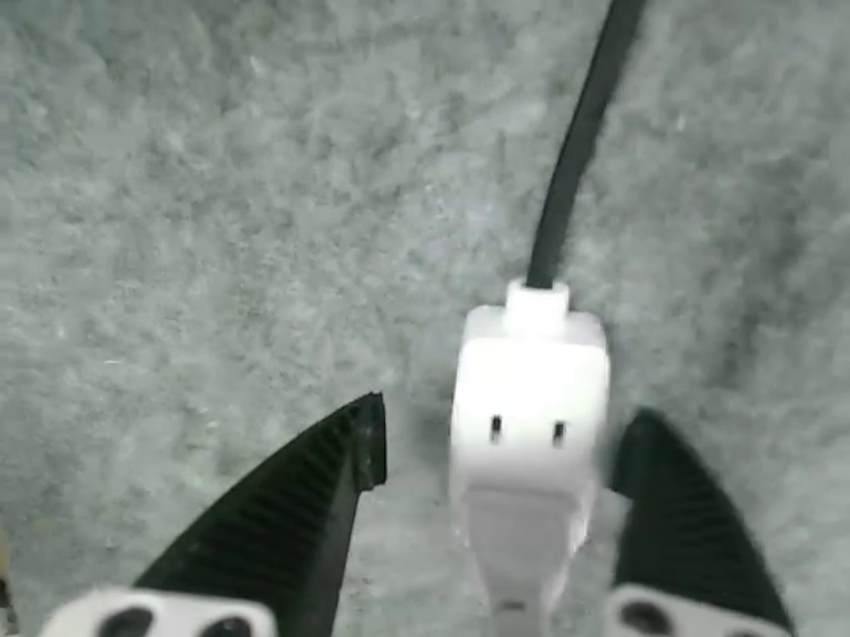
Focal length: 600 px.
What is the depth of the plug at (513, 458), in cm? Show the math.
Real size ≈ 2.8 cm
Edge pixels: (450, 453), (595, 465)
Size in the image = √((595 - 450)² + (465 - 453)²) = 145 px
Distance from the camera = focal length × real size / size in the image = 600 × 2.8 / 145 = 11.6 cm
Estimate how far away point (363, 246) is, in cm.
12.2
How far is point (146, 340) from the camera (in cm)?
14.1
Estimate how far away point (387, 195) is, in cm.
11.7
